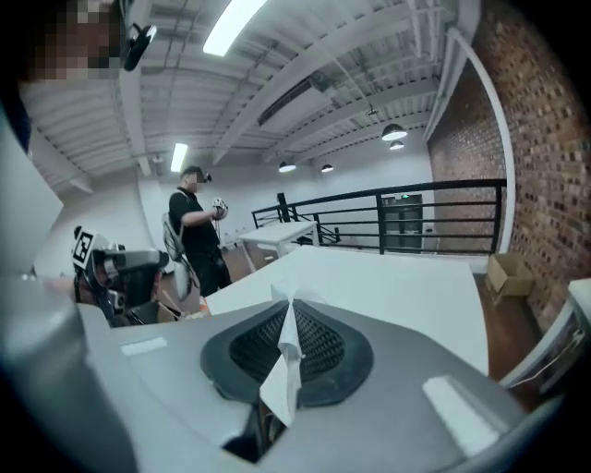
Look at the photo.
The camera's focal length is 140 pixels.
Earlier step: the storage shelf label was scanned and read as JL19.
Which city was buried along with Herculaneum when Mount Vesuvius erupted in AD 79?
Pompeii was buried along with Herculaneum in that eruption.
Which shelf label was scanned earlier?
The shelf label scanned earlier was JL19.
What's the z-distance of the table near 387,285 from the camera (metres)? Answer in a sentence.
Measured from the camera, the table near 387,285 is 0.35 m away.
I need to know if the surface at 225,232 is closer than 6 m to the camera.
yes
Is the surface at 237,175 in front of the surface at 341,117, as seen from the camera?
no
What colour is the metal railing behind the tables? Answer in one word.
Black
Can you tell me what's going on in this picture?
A wide-angle view over a gripper shows a bright room with white tables, a railing, a brick wall and a person in dark clothes standing and holding something.
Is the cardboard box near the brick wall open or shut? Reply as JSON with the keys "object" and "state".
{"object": "cardboard box", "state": "open"}
